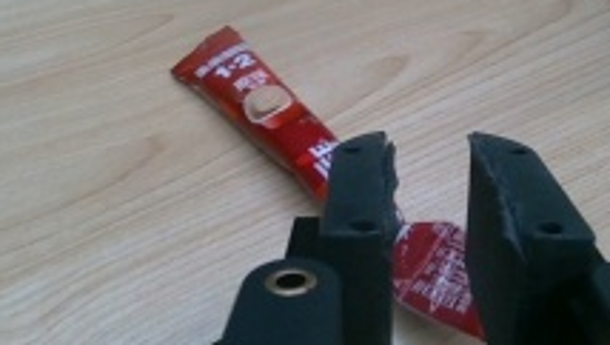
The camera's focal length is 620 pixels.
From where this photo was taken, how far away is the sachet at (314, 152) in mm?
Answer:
179 mm
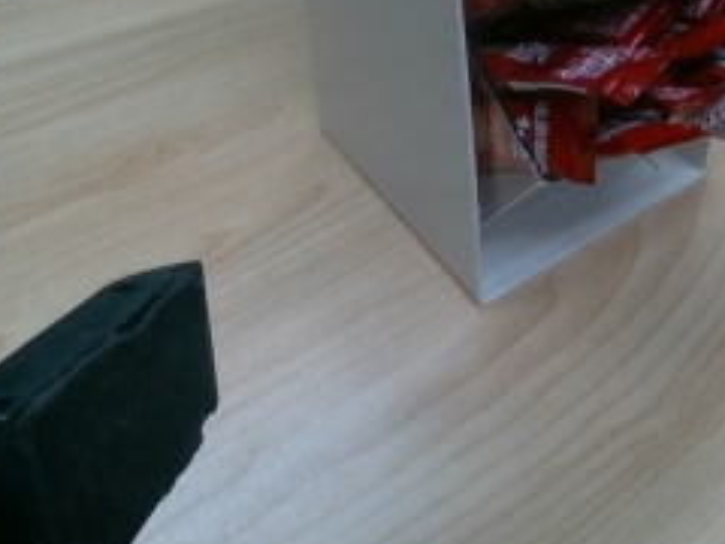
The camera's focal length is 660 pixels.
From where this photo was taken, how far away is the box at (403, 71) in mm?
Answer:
220 mm
